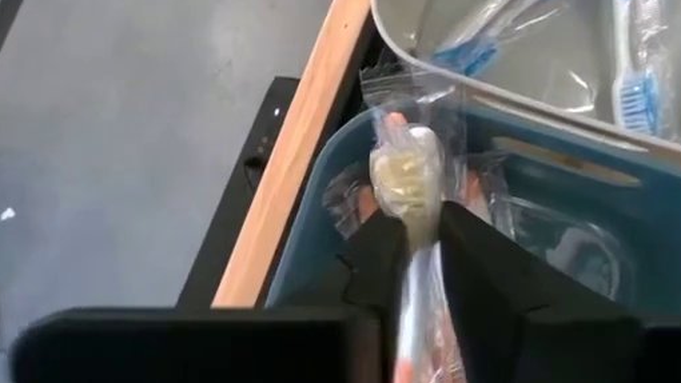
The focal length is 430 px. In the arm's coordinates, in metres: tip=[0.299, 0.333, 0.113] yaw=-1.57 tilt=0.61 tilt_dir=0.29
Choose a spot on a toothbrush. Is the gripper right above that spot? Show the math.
Toothbrush: at (634, 88)
Spot straight below the gripper: (423, 228)
Offset right in the image ≈ 0.084 m
Offset up in the image ≈ 0.062 m
Image right, in the arm's axes = (cos(yaw), sin(yaw)) = (cos(-1.57), sin(-1.57)) = (0.001, -1.000)
Image up, in the arm's axes = (-sin(yaw), cos(yaw)) = (1.000, 0.001)
Move = offset right · image right + offset up · image up = 0.084 · (0.001, -1.000) + 0.062 · (1.000, 0.001) = (0.062, -0.084) m
Target = tip + move = (0.299, 0.333) + (0.062, -0.084) = (0.361, 0.249) m
Distance to move = √(0.062² + (-0.084)²) = 0.104 m
Lined up (within 0.02 m)? 0.104 ≥ 0.02, so no
